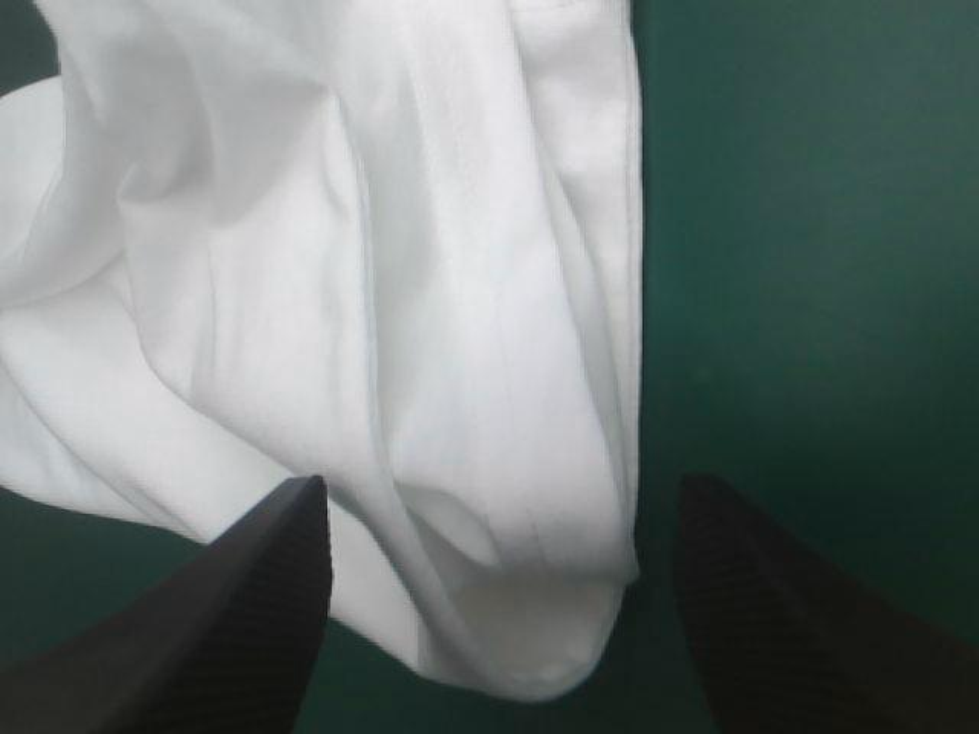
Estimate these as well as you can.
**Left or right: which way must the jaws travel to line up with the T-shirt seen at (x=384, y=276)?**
Left

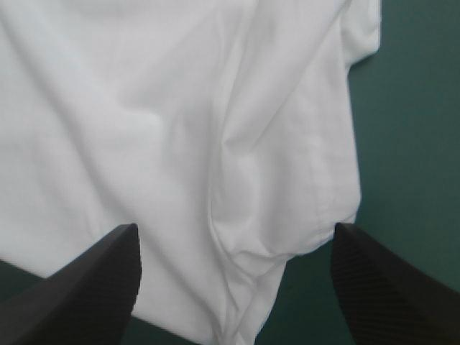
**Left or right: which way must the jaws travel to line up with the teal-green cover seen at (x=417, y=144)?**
Right

